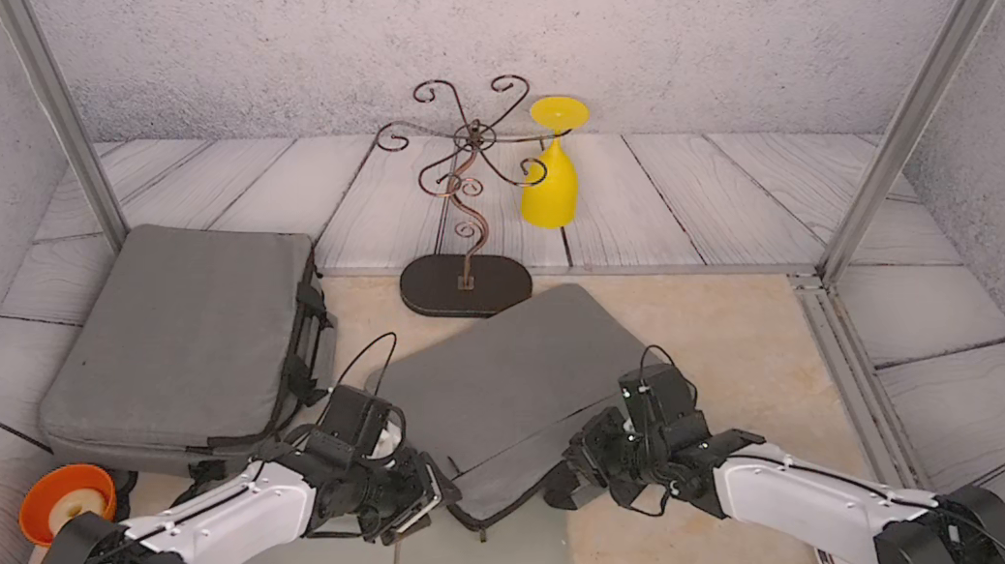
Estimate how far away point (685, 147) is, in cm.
110.1
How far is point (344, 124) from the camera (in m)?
1.071
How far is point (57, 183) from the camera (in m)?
1.039
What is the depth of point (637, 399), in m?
0.744
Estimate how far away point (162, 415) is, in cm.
94.5
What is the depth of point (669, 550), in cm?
92.0
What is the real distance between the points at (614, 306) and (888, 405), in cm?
43.5
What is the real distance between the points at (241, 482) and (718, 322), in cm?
84.5
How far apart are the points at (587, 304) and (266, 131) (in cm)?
55.8
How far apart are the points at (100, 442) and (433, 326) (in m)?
0.504
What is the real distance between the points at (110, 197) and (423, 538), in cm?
71.8
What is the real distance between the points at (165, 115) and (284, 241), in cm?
25.4
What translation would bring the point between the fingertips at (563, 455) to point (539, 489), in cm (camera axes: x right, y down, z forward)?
-3.2, 3.8, -2.0
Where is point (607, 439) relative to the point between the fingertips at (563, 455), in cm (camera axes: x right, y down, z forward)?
3.6, -3.4, -9.2
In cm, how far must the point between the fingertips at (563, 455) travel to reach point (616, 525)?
11.6
